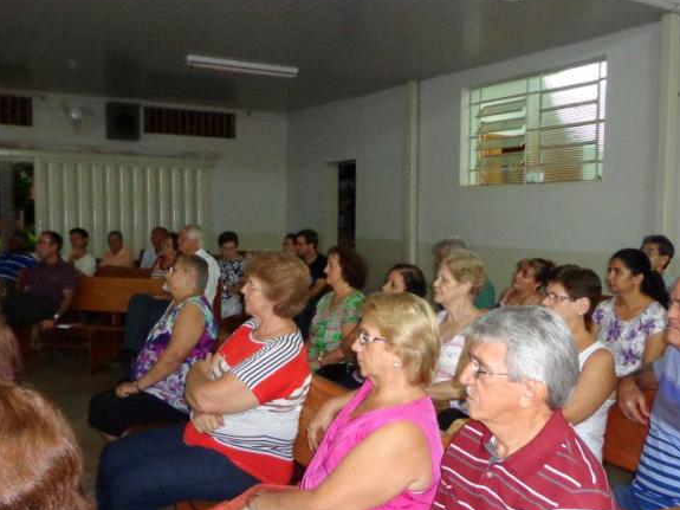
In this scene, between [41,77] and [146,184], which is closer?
[41,77]

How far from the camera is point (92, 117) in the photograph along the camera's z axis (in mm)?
10360

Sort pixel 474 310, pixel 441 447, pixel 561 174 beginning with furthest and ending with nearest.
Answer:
1. pixel 561 174
2. pixel 474 310
3. pixel 441 447

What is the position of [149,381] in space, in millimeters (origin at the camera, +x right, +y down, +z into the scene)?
(-883, 588, 3249)

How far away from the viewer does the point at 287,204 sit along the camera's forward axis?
11.9 meters

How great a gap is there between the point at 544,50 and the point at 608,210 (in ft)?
5.93

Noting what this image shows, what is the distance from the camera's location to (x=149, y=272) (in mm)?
7764

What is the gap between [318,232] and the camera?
11.0 m

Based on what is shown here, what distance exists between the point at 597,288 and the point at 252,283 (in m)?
1.38

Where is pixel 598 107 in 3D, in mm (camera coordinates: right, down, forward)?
(2449, -1397, 6547)

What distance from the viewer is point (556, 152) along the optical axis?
6.97 meters

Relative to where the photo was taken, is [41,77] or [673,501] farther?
[41,77]

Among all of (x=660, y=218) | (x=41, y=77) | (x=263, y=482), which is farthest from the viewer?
(x=41, y=77)

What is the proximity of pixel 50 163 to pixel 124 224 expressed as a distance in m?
1.33

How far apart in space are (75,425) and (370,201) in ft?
19.4

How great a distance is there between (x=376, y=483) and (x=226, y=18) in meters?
5.41

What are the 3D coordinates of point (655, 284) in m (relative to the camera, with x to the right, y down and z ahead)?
(1.67, 0.16, 3.65)

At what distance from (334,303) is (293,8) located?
2917 millimetres

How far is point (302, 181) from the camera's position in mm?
11493

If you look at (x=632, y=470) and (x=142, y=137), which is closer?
(x=632, y=470)

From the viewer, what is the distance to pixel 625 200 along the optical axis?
20.5ft

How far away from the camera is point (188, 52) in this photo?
7.51 metres

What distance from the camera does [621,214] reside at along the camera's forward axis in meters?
6.28
